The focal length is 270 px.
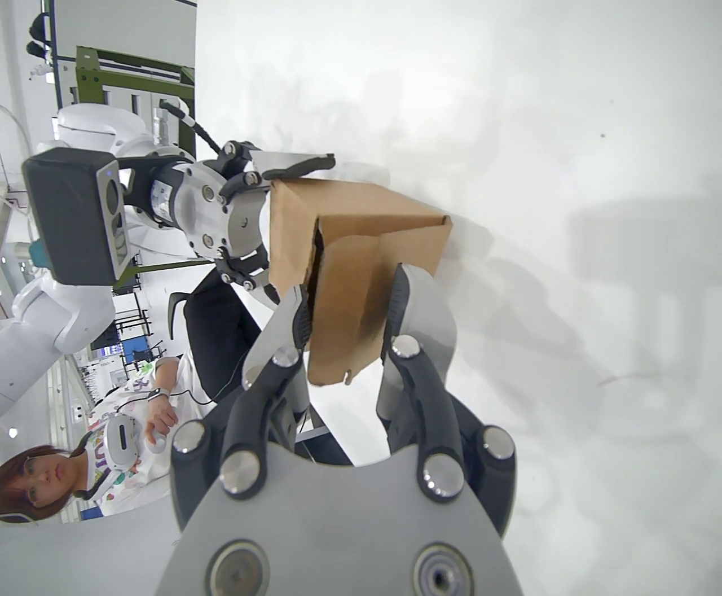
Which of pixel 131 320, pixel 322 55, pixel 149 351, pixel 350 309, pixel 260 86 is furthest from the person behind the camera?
pixel 131 320

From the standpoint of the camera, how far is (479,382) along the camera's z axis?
0.609 ft

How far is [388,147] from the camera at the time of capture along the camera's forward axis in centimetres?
19.8

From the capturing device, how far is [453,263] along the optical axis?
0.181m

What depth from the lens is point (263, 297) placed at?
0.225 meters

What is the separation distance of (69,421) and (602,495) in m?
6.264

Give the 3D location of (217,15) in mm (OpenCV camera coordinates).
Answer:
(-180, -361, 334)

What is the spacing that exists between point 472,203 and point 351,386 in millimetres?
233

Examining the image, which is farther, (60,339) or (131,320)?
(131,320)

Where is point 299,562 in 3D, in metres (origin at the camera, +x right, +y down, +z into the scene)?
(-0.009, 0.049, 0.043)

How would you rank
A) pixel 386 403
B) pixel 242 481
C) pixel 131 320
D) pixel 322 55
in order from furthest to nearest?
1. pixel 131 320
2. pixel 322 55
3. pixel 386 403
4. pixel 242 481

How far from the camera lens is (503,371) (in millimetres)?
170

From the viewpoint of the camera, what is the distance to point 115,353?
439.2 cm

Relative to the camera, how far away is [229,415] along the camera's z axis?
0.246 feet

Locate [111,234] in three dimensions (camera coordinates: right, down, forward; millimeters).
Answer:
(-149, -31, 161)

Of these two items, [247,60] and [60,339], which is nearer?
[247,60]

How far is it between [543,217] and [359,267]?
0.342ft

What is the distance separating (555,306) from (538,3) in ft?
0.501

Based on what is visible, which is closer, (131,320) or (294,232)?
(294,232)

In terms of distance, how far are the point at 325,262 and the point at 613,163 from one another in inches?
5.42

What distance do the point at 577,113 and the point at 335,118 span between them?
177 mm

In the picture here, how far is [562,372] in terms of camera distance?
0.144m

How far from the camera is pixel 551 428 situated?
154mm
